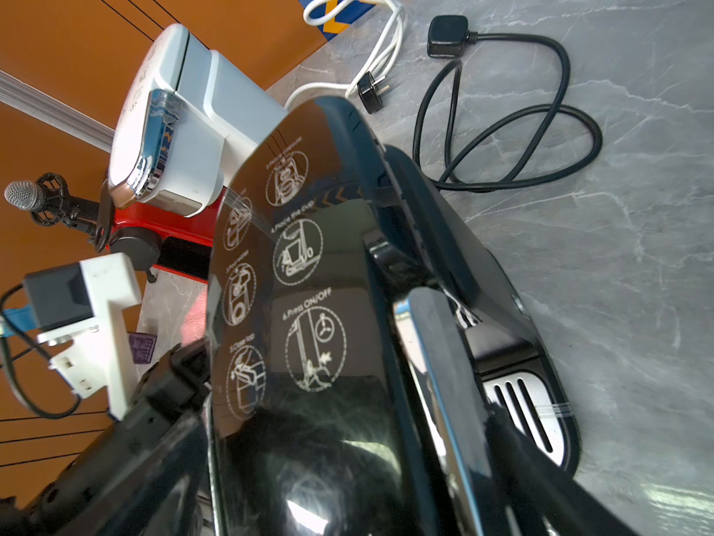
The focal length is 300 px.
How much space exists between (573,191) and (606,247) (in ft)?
0.180

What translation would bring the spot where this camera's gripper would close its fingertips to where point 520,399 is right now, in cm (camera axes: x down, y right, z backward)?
(4.7, 13.1, -14.5)

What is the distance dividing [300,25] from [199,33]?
19.7 cm

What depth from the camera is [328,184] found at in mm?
102

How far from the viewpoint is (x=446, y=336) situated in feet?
0.268

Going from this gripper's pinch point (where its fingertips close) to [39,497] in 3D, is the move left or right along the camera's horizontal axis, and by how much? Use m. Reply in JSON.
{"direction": "left", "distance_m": 0.156}

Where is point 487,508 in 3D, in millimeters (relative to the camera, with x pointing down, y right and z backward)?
(47, 27, -65)

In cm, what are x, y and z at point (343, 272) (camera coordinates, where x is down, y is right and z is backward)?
(0.1, -0.4, -8.7)

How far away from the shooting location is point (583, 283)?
25.9 centimetres

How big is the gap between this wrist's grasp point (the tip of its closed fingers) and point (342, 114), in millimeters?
108

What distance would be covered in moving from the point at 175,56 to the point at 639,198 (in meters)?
0.446

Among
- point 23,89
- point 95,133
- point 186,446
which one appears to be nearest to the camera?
point 186,446

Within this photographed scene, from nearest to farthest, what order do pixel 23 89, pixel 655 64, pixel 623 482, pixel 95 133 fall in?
pixel 623 482
pixel 655 64
pixel 23 89
pixel 95 133

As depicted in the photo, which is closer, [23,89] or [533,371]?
[533,371]

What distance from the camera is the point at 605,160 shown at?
271 millimetres

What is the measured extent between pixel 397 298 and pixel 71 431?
0.890m

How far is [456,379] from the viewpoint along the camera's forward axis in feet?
0.253

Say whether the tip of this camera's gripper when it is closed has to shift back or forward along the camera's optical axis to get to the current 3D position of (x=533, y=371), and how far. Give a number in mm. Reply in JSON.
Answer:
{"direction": "forward", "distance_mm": 146}

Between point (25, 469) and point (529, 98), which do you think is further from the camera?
point (25, 469)

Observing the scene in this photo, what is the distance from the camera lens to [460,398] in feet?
0.247

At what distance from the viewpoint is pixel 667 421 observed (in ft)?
0.705

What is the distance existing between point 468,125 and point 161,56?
338 millimetres

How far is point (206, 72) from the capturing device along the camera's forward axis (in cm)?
32.7

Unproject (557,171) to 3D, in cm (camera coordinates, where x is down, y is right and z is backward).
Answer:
(-8.1, 17.9, -27.4)

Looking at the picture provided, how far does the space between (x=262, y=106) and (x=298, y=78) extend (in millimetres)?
248

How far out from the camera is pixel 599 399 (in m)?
0.236

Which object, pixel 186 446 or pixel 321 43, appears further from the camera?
pixel 321 43
